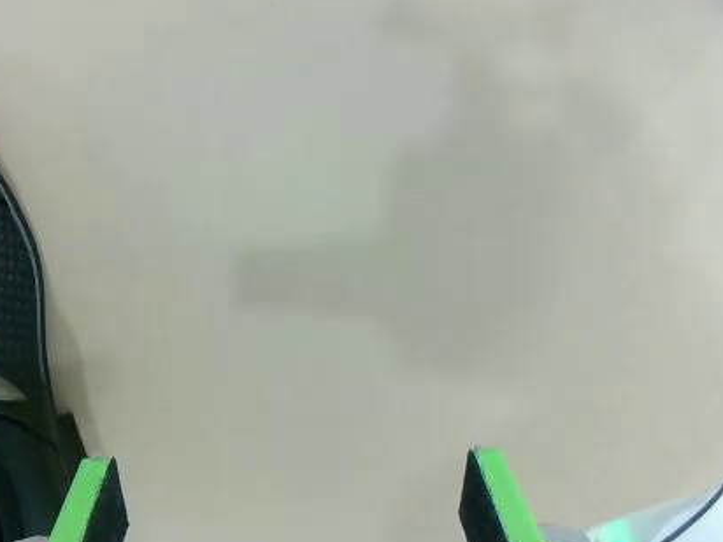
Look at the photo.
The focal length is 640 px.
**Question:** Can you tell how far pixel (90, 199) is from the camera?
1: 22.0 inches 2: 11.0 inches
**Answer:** 2: 11.0 inches

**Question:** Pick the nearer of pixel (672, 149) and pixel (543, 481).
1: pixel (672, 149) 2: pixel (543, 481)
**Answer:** 1: pixel (672, 149)

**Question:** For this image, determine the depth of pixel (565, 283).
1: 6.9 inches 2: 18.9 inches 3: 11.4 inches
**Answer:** 3: 11.4 inches

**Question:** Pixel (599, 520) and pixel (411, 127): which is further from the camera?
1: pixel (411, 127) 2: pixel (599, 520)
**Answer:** 2: pixel (599, 520)

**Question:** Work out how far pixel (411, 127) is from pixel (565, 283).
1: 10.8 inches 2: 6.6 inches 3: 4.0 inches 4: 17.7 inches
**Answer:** 3: 4.0 inches

